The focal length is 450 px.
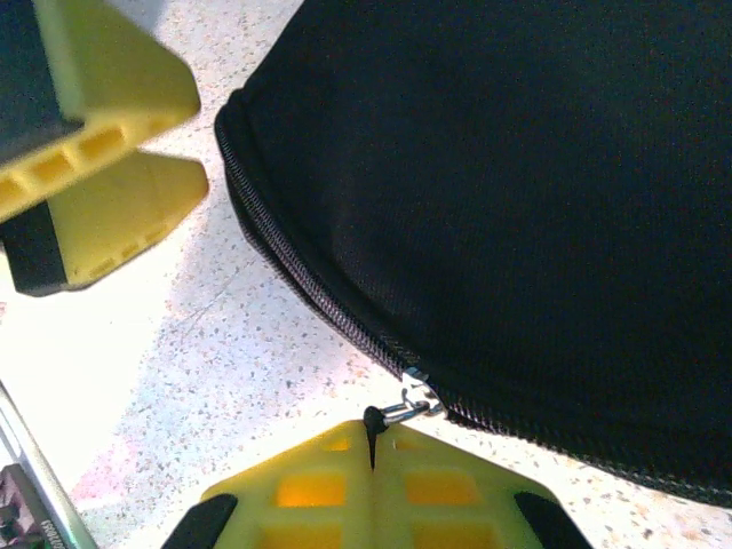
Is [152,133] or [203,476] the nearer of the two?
[152,133]

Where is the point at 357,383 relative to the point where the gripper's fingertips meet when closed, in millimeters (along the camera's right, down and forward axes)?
(-7, 17, 130)

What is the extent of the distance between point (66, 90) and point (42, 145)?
0.038ft

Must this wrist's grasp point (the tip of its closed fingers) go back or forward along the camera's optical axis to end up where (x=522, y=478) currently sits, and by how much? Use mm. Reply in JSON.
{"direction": "back", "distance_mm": 26}

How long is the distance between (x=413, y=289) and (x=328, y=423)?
0.11 meters

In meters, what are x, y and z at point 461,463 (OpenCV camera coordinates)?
(0.015, 0.030, 0.072)

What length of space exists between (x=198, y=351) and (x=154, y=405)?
0.06 metres

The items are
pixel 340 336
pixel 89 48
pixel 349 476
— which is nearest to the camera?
pixel 349 476

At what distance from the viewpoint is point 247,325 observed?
26.7cm

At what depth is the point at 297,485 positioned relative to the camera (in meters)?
0.07

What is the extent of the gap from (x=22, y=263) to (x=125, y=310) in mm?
193

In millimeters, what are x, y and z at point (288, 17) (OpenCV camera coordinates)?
(-50, -166, 283)

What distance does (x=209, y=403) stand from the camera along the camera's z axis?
276 mm

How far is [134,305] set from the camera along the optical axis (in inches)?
13.03

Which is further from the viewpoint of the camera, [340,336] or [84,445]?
[84,445]

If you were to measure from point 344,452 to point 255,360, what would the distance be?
0.19 meters

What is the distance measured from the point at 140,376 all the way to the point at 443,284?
0.843ft

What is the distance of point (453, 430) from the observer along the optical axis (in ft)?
0.64

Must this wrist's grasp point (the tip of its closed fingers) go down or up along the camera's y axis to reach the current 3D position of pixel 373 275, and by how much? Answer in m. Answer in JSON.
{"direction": "up", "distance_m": 0.036}

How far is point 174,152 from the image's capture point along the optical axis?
32.9cm

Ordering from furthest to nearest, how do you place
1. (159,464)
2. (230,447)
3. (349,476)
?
(159,464), (230,447), (349,476)

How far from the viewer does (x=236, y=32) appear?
0.31m

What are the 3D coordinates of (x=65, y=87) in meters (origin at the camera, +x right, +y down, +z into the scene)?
(-0.058, -0.037, 0.086)

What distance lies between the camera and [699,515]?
148 mm

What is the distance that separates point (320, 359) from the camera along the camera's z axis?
9.31 inches

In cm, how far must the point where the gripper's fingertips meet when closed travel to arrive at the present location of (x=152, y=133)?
9.0
